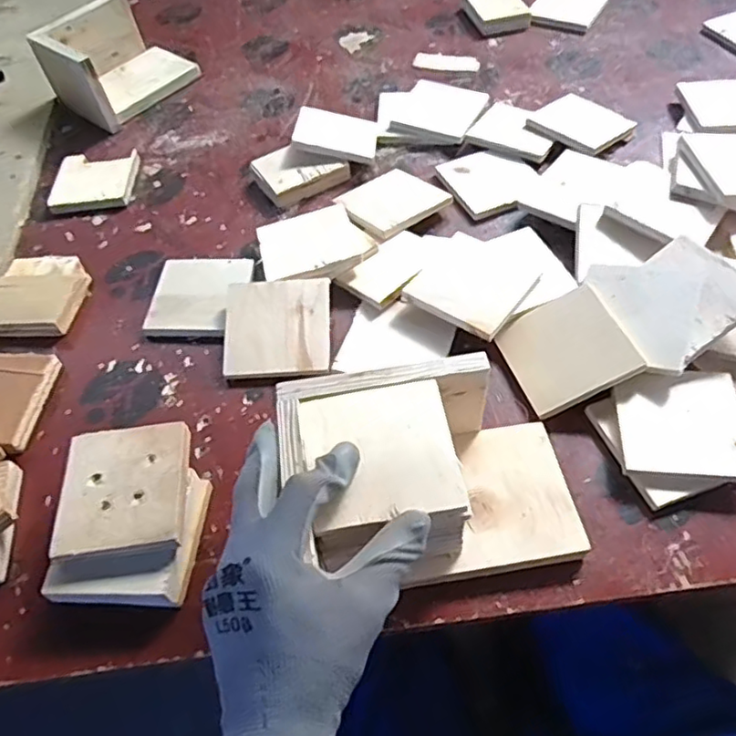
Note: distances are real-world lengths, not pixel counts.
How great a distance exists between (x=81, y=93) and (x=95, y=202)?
172mm

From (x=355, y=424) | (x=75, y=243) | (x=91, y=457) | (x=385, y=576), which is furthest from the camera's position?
(x=75, y=243)

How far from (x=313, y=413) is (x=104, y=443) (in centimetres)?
16.3

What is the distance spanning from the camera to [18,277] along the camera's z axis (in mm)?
591

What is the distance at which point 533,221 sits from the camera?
0.618 metres

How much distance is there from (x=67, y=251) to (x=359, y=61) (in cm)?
45.2

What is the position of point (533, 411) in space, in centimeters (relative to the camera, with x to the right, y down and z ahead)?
(13.1, 3.4, 48.7)

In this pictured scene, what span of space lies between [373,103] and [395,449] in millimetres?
521

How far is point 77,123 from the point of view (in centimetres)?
78.8

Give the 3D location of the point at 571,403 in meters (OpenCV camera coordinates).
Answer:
(0.159, 0.028, 0.484)

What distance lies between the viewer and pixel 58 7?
0.954 metres

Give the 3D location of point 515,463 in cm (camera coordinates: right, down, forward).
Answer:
(10.8, 7.0, 45.1)

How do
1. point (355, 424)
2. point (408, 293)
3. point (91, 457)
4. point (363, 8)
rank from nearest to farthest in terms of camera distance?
point (355, 424) → point (91, 457) → point (408, 293) → point (363, 8)

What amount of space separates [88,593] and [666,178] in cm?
59.6

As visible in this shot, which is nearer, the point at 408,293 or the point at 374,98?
the point at 408,293

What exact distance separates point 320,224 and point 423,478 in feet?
1.067

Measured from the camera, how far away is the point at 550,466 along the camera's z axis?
44.9 cm

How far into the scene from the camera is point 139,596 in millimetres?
406

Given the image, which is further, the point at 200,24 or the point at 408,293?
the point at 200,24

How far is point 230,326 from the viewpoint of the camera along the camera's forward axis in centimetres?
53.4

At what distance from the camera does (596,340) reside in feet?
1.623

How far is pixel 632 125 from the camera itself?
68.0 centimetres

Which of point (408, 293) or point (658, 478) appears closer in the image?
point (658, 478)
